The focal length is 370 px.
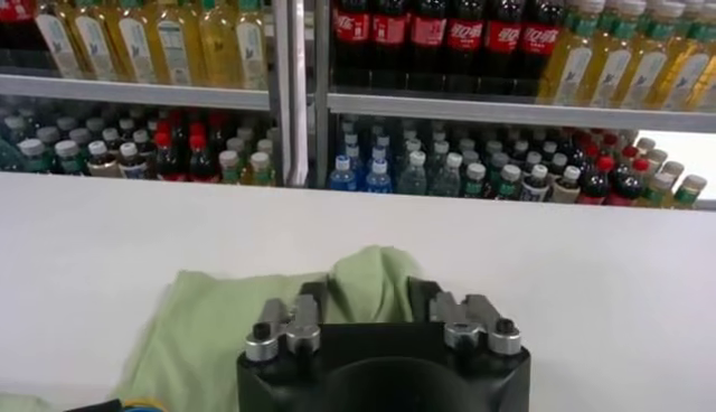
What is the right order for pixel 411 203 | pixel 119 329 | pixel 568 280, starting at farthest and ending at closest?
pixel 411 203
pixel 568 280
pixel 119 329

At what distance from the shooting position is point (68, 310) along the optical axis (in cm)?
20.9

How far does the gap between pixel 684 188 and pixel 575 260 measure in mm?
811

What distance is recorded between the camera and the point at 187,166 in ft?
2.75

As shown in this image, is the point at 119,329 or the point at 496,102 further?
the point at 496,102

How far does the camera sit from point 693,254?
0.28m

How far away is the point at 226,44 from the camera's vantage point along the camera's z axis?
27.39 inches

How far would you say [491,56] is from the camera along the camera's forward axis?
70.0cm

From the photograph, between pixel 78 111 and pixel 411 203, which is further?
pixel 78 111

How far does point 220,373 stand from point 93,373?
6.0 centimetres

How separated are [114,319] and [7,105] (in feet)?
3.45

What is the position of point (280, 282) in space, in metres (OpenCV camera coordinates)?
(-0.052, 0.045, 0.234)

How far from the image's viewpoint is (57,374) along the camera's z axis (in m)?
0.18

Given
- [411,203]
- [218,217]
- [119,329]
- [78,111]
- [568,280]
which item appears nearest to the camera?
[119,329]

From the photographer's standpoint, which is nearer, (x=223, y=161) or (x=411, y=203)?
(x=411, y=203)

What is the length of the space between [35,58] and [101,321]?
2.592 feet

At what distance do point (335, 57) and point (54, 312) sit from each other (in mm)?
628

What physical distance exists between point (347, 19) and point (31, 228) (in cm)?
57.3

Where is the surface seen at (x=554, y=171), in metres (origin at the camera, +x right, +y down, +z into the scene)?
(0.447, -0.090, 0.861)

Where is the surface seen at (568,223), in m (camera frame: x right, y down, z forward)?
(0.172, 0.011, 0.308)

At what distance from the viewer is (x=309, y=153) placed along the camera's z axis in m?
0.76

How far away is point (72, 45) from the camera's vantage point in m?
0.69

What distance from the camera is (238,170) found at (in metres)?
0.84
